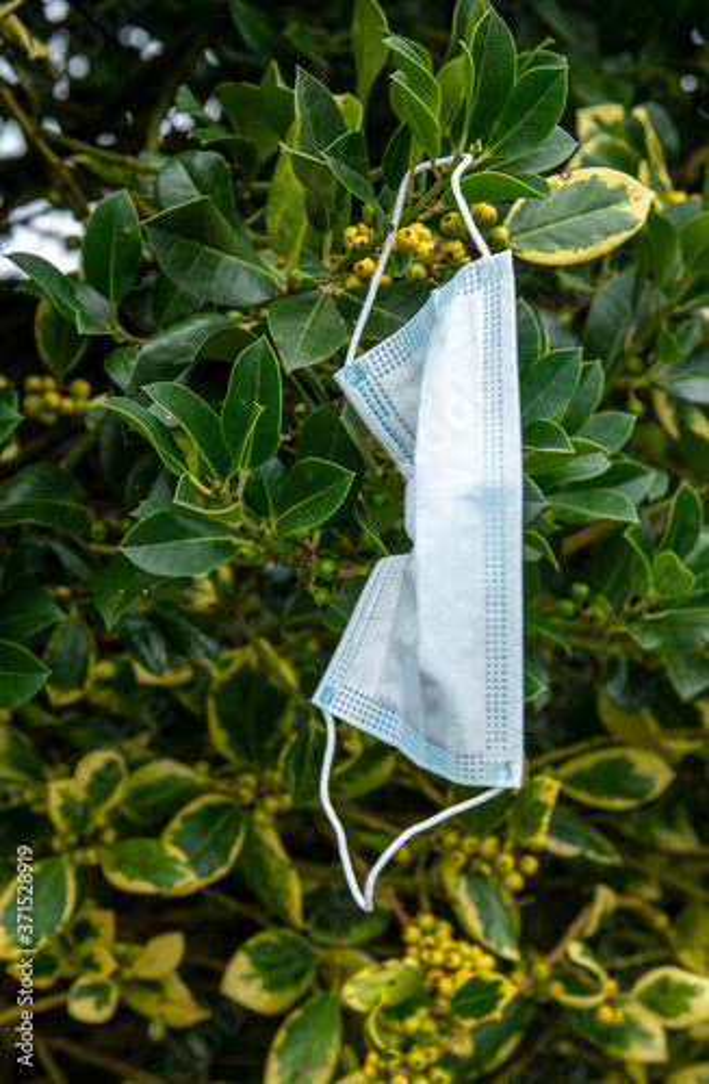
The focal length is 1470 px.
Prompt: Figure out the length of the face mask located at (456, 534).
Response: 9.1 in

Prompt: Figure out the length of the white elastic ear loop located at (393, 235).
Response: 3.0 in

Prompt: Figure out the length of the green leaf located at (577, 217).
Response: 2.0 in

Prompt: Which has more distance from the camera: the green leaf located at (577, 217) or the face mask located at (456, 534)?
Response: the green leaf

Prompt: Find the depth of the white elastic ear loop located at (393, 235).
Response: 18.0 in

